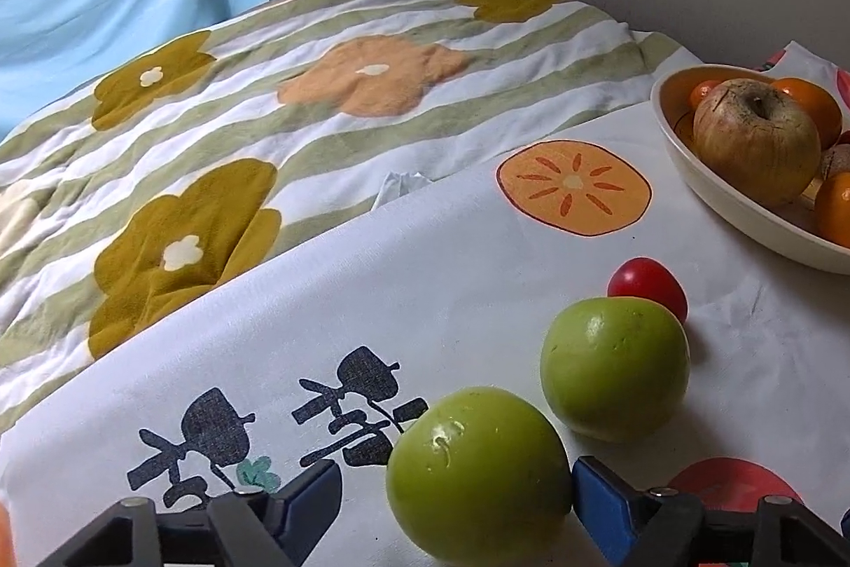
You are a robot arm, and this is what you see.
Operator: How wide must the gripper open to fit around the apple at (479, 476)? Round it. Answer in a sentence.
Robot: The span of the apple at (479, 476) from edge to edge is 0.05 metres.
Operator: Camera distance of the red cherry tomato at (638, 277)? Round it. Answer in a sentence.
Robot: The estimated depth of the red cherry tomato at (638, 277) from the camera is 0.21 metres.
